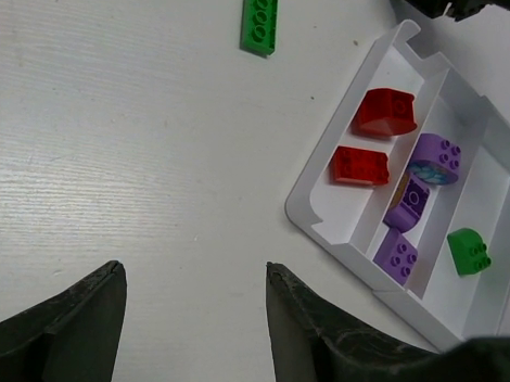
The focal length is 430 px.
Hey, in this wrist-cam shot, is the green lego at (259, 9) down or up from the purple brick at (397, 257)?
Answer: up
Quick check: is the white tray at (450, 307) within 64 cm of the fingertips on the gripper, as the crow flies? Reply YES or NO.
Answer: YES
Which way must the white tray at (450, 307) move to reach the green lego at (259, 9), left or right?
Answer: left
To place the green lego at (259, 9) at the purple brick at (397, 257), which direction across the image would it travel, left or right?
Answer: right
